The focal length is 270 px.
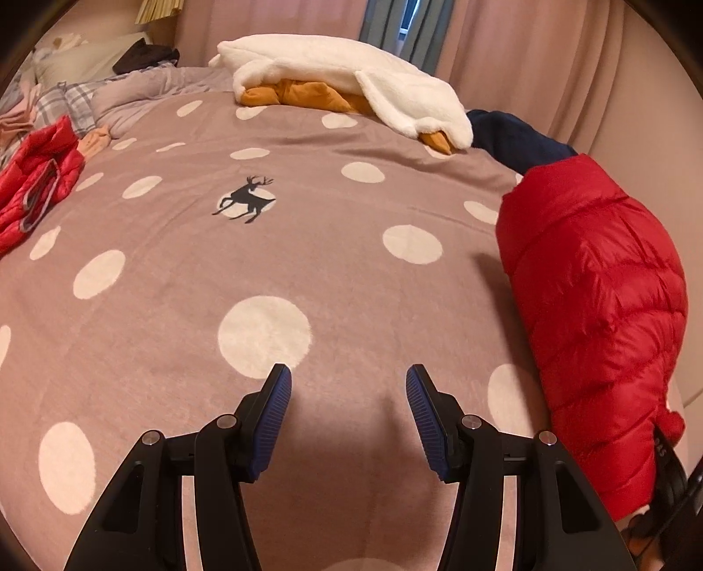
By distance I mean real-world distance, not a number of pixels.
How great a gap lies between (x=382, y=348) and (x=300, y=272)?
0.09m

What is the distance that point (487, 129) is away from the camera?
43.5 cm

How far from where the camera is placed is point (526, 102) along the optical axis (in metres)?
0.80

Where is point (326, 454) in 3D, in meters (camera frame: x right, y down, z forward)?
(-0.013, 0.086, 0.135)

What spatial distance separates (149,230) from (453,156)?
1.591 ft

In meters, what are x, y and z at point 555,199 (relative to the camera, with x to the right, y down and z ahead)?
(0.152, -0.076, 0.148)

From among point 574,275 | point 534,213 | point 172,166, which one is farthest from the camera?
point 172,166

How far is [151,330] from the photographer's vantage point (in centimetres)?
16.0

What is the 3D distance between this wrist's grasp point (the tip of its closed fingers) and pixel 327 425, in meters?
0.04

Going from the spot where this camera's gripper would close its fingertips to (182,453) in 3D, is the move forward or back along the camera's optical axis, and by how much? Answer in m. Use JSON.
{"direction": "back", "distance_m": 0.065}

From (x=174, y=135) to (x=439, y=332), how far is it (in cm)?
63.0

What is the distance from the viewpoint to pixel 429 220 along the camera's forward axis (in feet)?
1.06

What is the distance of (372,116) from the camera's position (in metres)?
0.46

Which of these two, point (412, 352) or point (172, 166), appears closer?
point (412, 352)

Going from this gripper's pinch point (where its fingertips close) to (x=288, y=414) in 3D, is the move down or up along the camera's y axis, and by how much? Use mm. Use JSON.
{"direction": "down", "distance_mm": 31}

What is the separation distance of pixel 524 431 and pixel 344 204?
0.980ft

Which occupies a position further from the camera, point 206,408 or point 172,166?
point 172,166

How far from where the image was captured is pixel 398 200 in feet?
1.13

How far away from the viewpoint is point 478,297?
9.62 inches

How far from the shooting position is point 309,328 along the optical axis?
0.19m

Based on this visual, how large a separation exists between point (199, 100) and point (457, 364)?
75.9 centimetres

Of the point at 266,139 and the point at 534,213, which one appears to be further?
the point at 266,139

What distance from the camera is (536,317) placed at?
173 millimetres

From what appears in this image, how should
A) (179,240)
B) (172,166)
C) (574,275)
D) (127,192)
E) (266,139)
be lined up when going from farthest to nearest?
(266,139) → (172,166) → (127,192) → (179,240) → (574,275)

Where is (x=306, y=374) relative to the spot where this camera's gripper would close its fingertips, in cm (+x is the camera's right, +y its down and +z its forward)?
(-2.7, 1.1, 3.5)

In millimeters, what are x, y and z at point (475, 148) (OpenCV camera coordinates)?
(262, -320, 459)

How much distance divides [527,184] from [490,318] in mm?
125
